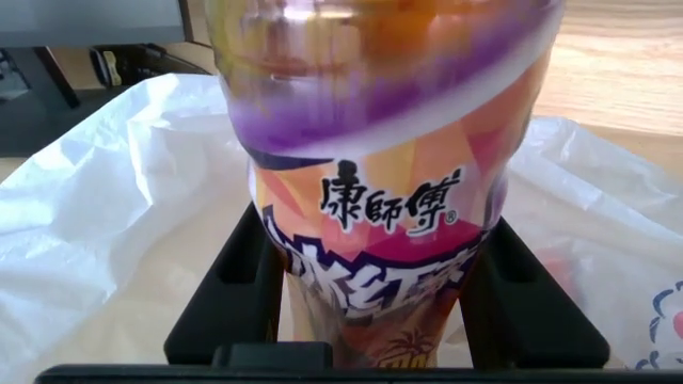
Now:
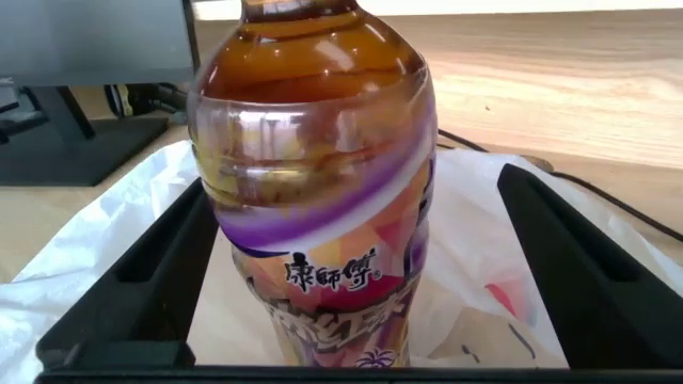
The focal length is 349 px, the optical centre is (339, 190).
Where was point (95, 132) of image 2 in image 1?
[80, 102]
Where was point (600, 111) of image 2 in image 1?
[630, 76]
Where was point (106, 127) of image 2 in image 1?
[92, 96]
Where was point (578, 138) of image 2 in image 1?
[603, 106]
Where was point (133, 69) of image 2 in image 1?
[115, 28]
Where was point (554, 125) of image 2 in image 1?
[577, 92]
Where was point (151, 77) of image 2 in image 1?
[136, 37]
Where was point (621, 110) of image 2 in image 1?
[655, 74]
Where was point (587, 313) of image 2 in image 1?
on the gripper
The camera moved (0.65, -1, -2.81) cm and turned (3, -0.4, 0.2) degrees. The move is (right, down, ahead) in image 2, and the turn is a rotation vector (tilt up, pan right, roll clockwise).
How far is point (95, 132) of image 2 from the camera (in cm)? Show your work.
Match in image 1: (80, 102)
Lens distortion: small
With the camera's turn undone = (80, 102) rotated by (-3, 0.4, -0.2) degrees = (86, 122)
Disparity in y = 122 - 132 = -10 px
Pixels from centre = 122 - 190 = -68 px
Depth = (focal length · move down - pixels from centre · move ahead) / disparity = (349 · (-1) - (-68) · (-2.81)) / (-10) = (-349 - 191.08) / (-10) = -540.08 / (-10) = 54.0 cm
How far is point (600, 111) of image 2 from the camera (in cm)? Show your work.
Match in image 1: (630, 76)
Lens distortion: small
With the camera's turn undone = (630, 76) rotated by (-3, 0.4, -0.2) degrees = (629, 94)
Disparity in x = 629 - 600 = 29 px
Pixels from centre = 629 - 339 = 290 px
Depth = (focal length · move right - pixels from centre · move ahead) / disparity = (349 · 0.65 - 290 · (-2.81)) / 29 = (226.85 - (-814.9)) / 29 = 1041.75 / 29 = 35.9 cm
